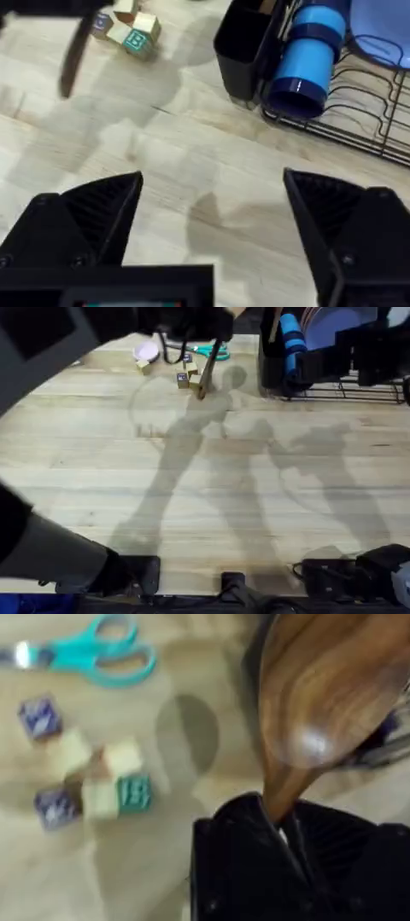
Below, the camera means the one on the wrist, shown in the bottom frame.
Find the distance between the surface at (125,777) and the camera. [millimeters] 344 mm
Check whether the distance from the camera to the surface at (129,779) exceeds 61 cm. nope
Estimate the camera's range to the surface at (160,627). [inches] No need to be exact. 17 in
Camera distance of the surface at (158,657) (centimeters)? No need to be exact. 42 cm
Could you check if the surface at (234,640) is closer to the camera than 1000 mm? yep
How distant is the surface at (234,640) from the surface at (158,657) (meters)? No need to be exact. 0.10 m
